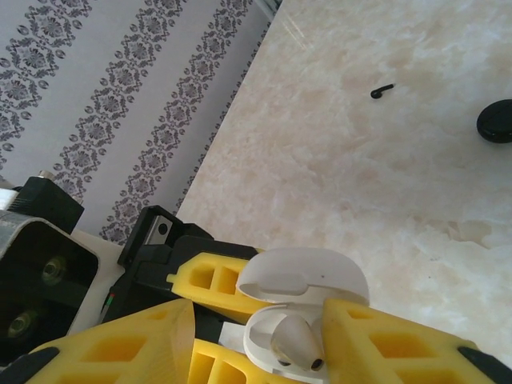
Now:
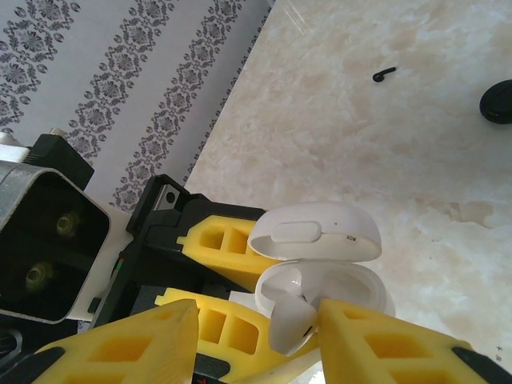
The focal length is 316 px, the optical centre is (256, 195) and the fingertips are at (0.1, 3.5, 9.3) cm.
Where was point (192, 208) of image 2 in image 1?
[182, 245]
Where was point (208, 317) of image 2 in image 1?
[197, 361]
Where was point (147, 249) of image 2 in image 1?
[137, 285]
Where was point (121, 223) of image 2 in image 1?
[112, 257]
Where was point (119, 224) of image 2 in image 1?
[110, 258]
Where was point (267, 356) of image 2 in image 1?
out of view
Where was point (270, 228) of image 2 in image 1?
[257, 276]
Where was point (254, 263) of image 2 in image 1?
[244, 303]
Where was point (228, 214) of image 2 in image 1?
[218, 251]
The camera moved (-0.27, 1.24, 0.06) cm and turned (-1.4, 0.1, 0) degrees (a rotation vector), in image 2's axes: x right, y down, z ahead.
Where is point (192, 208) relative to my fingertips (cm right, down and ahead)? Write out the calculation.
In image 1: (182, 245)
Lens distortion: small
Without the rotation = (182, 245) rotated by (1.4, -0.1, 0) degrees = (182, 237)
Disparity in y = 237 - 208 = 29 px
Pixels from centre = 237 - 195 = 42 px
Depth = (focal length * move down - pixels from centre * move ahead) / disparity = (316 * 1.24 - 42 * 0.06) / 29 = (391.84 - 2.52) / 29 = 389.32 / 29 = 13.4 cm
Right of the camera = (x - centre x) * depth / focal length = (192 - 256) * 13.4 / 316 = -2.7 cm
Down from the camera = (y - centre y) * depth / focal length = (208 - 195) * 13.4 / 316 = 0.6 cm
Offset = (right, down, depth) - fingertips = (-2.7, 0.6, 13.4) - (0.1, 3.5, 9.3) = (-2.8, -2.9, 4.1) cm
Between the fingers? no
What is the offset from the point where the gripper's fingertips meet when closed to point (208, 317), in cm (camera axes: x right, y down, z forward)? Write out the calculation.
In image 1: (197, 361)
Lens distortion: small
Without the rotation = (197, 361) rotated by (1.4, -0.1, 0) degrees = (197, 351)
Disparity in y = 351 - 317 = 34 px
Pixels from centre = 351 - 195 = 156 px
Depth = (focal length * move down - pixels from centre * move ahead) / disparity = (316 * 1.24 - 156 * 0.06) / 34 = (391.84 - 9.36) / 34 = 382.48 / 34 = 11.2 cm
Right of the camera = (x - centre x) * depth / focal length = (208 - 256) * 11.2 / 316 = -1.7 cm
Down from the camera = (y - centre y) * depth / focal length = (317 - 195) * 11.2 / 316 = 4.3 cm
Offset = (right, down, depth) - fingertips = (-1.7, 4.3, 11.2) - (0.1, 3.5, 9.3) = (-1.8, 0.8, 1.9) cm
Between the fingers? maybe
